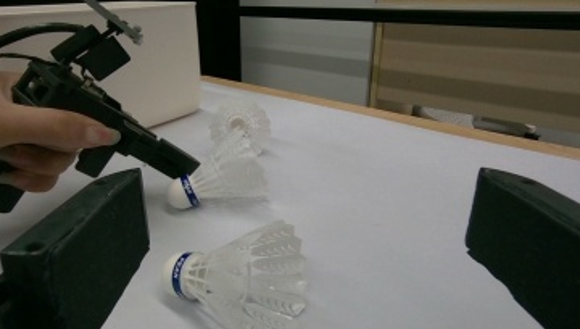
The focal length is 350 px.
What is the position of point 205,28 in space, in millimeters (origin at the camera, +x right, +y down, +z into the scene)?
(-362, -581, 1470)

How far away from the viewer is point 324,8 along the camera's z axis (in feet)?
4.01

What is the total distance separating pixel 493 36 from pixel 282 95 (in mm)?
1010

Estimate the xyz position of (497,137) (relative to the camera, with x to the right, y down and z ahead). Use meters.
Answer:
(0.248, -0.032, 0.428)

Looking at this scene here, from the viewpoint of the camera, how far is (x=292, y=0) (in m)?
1.54

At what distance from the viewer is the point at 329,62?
5.301 feet

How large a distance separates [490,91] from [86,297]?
148.7cm

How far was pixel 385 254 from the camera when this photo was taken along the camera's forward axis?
0.24 meters

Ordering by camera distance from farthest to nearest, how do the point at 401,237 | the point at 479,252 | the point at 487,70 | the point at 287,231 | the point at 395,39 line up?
the point at 395,39 > the point at 487,70 > the point at 401,237 > the point at 287,231 > the point at 479,252

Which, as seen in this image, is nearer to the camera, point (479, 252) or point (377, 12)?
point (479, 252)

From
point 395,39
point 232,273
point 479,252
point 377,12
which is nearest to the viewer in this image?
point 479,252

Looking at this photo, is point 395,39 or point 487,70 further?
point 395,39

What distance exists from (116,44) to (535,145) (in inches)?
17.63

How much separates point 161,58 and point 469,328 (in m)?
0.41

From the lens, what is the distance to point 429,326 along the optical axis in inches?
7.41

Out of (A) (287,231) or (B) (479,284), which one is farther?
(B) (479,284)

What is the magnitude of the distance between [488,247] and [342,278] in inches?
5.42

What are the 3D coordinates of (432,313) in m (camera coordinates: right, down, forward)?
(0.078, 0.082, 0.195)

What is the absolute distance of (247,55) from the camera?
6.161 feet

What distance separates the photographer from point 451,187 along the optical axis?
315 mm

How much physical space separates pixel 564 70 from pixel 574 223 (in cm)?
140.0

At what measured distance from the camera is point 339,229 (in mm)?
261

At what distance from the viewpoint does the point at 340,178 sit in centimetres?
33.1
